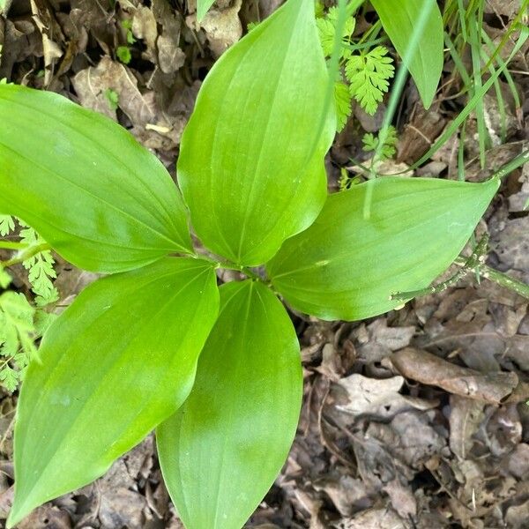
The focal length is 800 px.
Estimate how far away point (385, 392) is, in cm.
40.8
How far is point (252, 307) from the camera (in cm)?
34.3
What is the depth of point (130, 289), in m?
0.325
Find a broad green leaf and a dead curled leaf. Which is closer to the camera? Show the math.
Broad green leaf: at (109, 374), depth ≈ 31.0 cm
Dead curled leaf: at (454, 376), depth ≈ 40.1 cm
Comparison: 31.0 < 40.1
Closer: broad green leaf
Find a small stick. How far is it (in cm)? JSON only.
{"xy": [454, 279], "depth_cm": 33.9}
